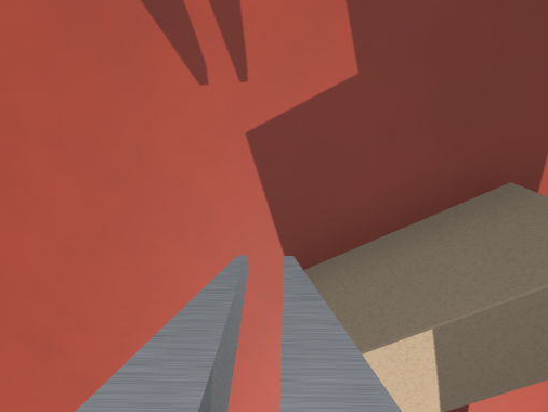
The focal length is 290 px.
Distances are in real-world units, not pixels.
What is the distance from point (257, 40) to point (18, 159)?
16.2cm

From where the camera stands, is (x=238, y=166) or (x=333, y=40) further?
(x=238, y=166)

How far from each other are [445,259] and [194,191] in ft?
0.521

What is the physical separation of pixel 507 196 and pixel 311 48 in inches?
6.00

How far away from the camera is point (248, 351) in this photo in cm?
25.0

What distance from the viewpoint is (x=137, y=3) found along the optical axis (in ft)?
0.511

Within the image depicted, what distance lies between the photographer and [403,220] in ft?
0.663

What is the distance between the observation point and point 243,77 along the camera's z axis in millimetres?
168

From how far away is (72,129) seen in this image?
0.587 feet

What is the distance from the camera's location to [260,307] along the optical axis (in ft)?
0.757

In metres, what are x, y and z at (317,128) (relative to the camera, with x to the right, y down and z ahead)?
(0.027, -0.047, 0.179)

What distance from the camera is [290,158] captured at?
18.5 cm

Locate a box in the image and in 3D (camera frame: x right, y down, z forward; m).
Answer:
[483, 299], at (0.098, 0.044, 0.129)

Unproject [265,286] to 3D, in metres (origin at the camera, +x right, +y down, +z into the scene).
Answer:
(-0.006, 0.064, 0.223)

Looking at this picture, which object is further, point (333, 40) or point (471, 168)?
point (471, 168)

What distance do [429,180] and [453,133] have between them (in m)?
0.031

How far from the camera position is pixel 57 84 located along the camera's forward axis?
0.170m
